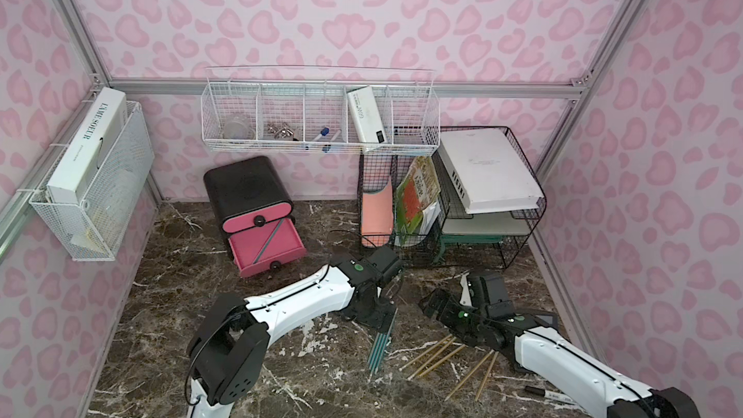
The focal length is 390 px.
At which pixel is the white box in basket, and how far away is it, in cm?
(368, 121), 93.5 cm
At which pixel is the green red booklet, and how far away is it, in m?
(419, 196), 1.034 m
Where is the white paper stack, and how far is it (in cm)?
(492, 175), 93.7 cm
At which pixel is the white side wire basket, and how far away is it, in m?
(94, 229), 0.738 m
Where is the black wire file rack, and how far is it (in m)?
(404, 207), 1.110 m
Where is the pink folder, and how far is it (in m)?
(376, 209), 1.112 m
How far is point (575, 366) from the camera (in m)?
0.52
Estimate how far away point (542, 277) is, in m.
1.06
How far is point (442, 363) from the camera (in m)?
0.89
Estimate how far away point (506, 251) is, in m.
1.11
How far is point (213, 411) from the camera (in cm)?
54.2
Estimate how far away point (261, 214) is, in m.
0.97
